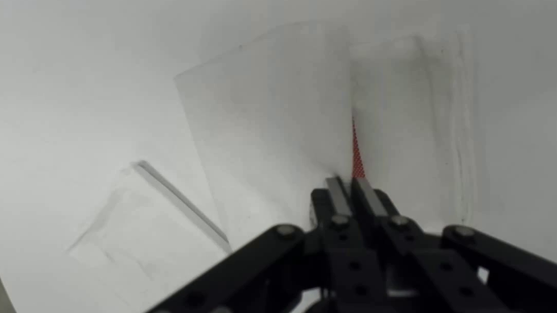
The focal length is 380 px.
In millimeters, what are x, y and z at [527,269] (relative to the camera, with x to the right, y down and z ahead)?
(68, 31, 103)

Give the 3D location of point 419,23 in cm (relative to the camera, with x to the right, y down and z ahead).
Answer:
(8.9, -8.4, 24.0)

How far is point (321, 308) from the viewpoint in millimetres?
94

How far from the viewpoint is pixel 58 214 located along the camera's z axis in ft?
1.275

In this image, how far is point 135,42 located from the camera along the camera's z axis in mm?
294

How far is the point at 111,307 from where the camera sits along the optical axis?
1.375ft

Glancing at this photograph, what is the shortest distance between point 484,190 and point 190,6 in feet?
0.815

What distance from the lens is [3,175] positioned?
0.390 metres

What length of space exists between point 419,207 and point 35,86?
34.2cm

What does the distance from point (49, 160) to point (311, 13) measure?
286 mm

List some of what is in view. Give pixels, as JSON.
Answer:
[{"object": "towel", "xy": [276, 115]}]

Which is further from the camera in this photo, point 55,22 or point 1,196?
point 1,196

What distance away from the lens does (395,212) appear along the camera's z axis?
14.1cm

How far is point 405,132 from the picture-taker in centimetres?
26.8

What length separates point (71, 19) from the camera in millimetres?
301

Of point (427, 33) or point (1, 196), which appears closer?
point (427, 33)

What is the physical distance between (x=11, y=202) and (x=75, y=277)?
0.345ft

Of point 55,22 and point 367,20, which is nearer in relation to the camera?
point 367,20
